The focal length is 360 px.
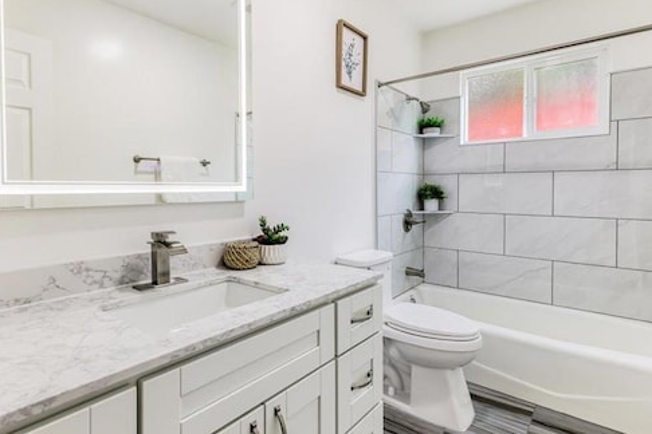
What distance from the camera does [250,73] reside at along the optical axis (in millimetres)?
1496

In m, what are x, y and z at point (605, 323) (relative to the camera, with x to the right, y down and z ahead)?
(1.74, 0.66, 2.53)

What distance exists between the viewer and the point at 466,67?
7.92 feet

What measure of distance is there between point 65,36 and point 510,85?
295 centimetres

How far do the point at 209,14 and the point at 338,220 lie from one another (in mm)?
1245

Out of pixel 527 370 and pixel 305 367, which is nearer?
pixel 305 367

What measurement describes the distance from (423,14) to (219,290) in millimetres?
2578

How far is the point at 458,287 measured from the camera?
3.05 meters

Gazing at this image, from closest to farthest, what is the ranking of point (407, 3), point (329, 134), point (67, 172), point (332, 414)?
1. point (67, 172)
2. point (332, 414)
3. point (329, 134)
4. point (407, 3)

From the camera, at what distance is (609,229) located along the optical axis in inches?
100

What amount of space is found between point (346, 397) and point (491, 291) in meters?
2.01

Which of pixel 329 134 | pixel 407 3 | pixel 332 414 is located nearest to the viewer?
pixel 332 414

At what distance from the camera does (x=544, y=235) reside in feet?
8.99

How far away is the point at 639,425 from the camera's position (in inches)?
76.2

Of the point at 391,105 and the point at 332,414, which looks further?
the point at 391,105

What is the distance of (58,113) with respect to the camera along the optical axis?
0.96m

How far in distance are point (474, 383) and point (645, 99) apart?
2.02 m

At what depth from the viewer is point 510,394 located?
88.9 inches

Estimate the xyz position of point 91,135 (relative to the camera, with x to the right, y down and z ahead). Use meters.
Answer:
(-0.73, -0.25, 1.04)

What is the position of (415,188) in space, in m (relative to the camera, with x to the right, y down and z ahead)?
(0.71, -0.25, 3.05)

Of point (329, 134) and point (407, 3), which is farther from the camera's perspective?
point (407, 3)

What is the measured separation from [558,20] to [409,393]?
2.65 m

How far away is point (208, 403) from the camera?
0.80 m
